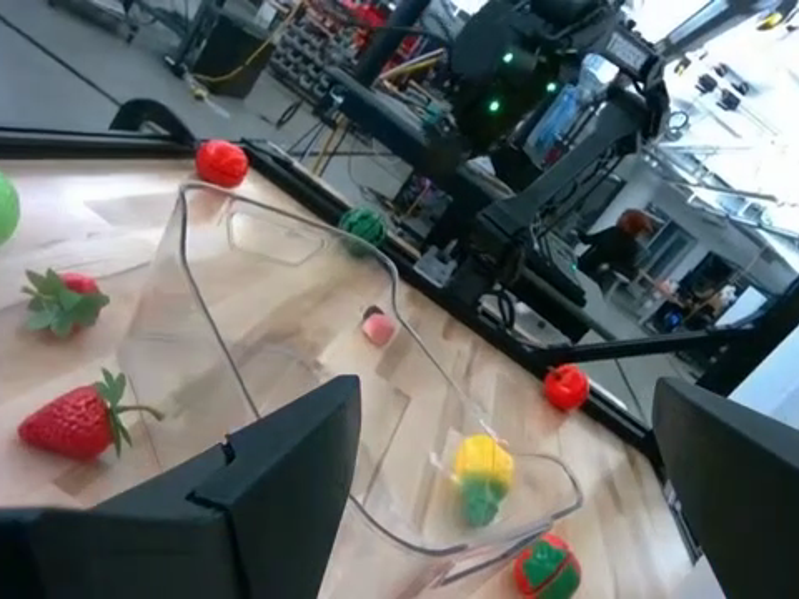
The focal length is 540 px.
<question>So is the small red toy strawberry at (74, 430) left of the fingers, or right of them?</question>
<answer>Left.</answer>
<question>vertical offset, wrist-cam image, gripper line to the small red toy strawberry at (74, 430)</question>
<answer>Down by 6.7 cm.</answer>
<question>What forward distance along the gripper's axis separates the fingertips from the small red toy strawberry at (74, 430)?</question>
<answer>About 8.9 cm.</answer>
